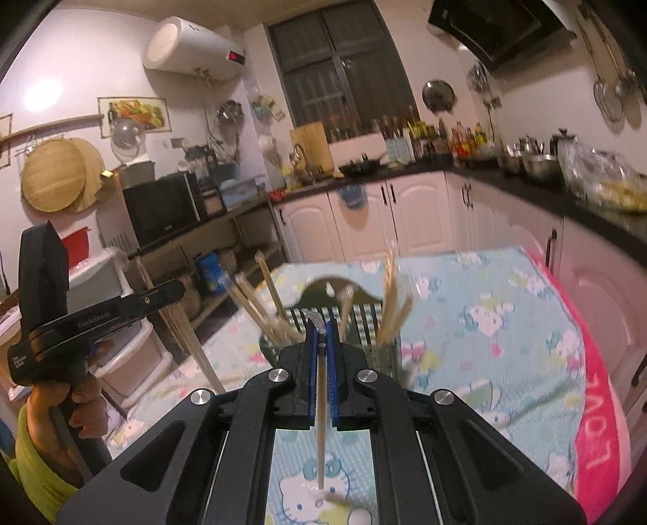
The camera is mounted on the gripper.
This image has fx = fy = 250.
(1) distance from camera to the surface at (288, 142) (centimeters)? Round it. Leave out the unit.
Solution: 210
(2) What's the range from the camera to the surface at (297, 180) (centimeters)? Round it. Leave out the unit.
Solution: 210
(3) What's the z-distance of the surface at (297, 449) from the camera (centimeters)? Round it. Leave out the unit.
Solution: 25
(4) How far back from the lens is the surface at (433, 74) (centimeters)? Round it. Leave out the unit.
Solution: 150
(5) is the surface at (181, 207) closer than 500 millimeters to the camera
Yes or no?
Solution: No.
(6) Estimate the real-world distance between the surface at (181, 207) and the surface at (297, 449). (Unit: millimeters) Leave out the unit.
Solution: 1111
